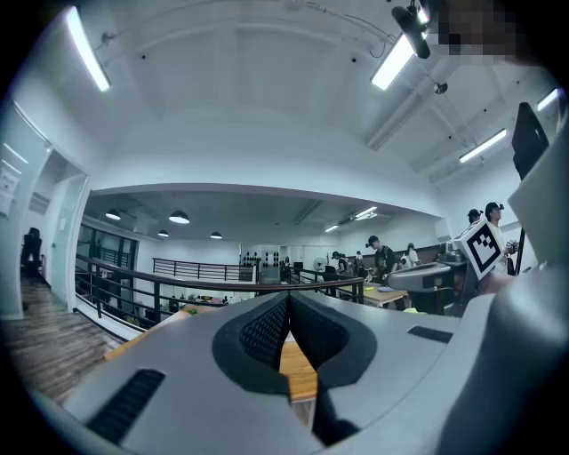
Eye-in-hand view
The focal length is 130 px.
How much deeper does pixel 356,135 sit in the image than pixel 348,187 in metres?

About 0.34 meters.

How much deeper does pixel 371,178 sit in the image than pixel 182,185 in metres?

About 0.62 meters.

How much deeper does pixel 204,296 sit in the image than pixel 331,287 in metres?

About 4.43 meters.

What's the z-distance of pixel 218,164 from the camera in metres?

About 1.53 meters.

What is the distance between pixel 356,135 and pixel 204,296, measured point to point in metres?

About 8.70 meters.

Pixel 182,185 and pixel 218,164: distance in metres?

About 0.53 meters.

